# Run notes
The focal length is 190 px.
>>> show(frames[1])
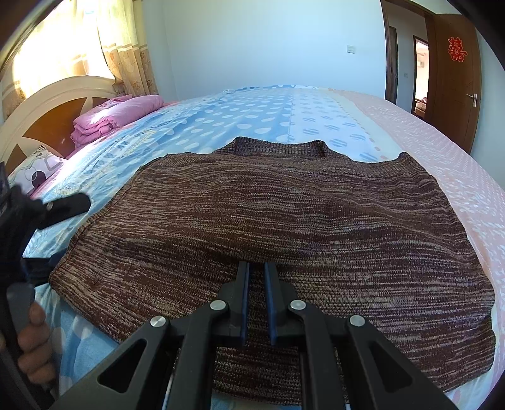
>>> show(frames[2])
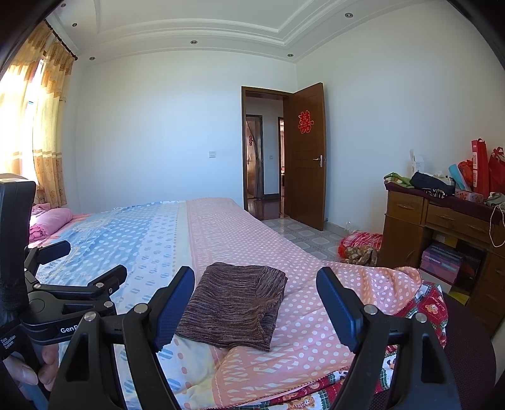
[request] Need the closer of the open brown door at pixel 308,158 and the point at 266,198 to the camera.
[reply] open brown door at pixel 308,158
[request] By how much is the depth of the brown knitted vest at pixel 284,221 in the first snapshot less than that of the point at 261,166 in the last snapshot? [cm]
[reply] 424.9
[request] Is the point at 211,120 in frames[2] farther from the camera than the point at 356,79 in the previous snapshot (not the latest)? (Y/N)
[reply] Y
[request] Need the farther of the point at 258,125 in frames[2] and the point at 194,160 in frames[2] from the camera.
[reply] point at 258,125 in frames[2]
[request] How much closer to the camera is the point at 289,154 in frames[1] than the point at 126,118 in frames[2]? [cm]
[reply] 166.8
